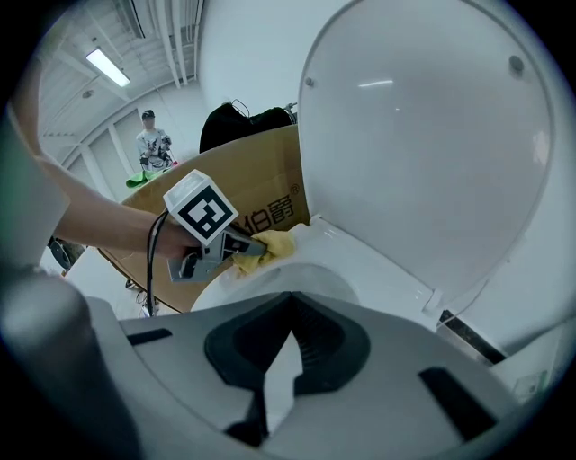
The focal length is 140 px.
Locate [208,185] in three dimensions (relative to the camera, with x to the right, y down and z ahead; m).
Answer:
(-0.100, -0.050, 0.146)

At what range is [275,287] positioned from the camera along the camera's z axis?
355 mm

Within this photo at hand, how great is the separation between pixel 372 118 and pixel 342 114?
5.0cm

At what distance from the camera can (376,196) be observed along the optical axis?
0.605ft

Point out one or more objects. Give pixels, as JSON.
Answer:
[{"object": "person", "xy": [150, 148]}]

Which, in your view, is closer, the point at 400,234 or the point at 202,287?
the point at 400,234

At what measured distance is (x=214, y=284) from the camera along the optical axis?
0.28 meters

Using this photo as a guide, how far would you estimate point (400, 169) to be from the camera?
0.14 m

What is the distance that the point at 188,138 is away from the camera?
2174 millimetres

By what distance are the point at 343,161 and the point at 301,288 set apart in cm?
33.4

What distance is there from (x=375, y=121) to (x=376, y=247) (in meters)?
0.20

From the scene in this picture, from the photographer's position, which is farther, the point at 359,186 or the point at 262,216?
the point at 262,216

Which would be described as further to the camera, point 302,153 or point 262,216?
point 262,216

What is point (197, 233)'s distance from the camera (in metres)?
0.15

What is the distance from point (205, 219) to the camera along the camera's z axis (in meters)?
0.15

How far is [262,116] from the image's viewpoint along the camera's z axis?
28.2 centimetres

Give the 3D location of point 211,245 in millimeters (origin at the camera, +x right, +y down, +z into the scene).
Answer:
(-113, 27, 177)

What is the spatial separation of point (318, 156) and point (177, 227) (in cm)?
26.7
